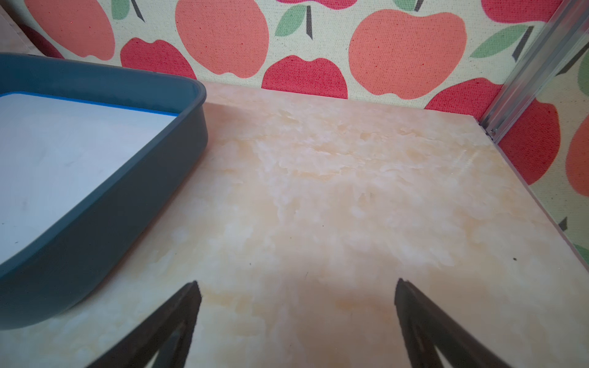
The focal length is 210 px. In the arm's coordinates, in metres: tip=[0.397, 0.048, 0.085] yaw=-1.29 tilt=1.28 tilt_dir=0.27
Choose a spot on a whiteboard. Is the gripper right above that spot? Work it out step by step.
Whiteboard: pixel (66, 141)
Where the gripper would land: (289, 337)
Gap right in the image ≈ -0.267 m
Gap up in the image ≈ 0.169 m
Image right, in the arm's axes = (cos(yaw), sin(yaw)) = (cos(-1.29), sin(-1.29)) = (0.277, -0.961)
Image up, in the arm's axes = (-sin(yaw), cos(yaw)) = (0.961, 0.277)
Move = gap right × image right + gap up × image up = -0.267 × (0.277, -0.961) + 0.169 × (0.961, 0.277) = (0.088, 0.303) m
Target = tip + move = (0.397, 0.048) + (0.088, 0.303) = (0.485, 0.351) m
Length of the move = √(0.088² + 0.303²) = 0.316 m
Lined up (within 0.02 m)? 0.316 ≥ 0.02, so no
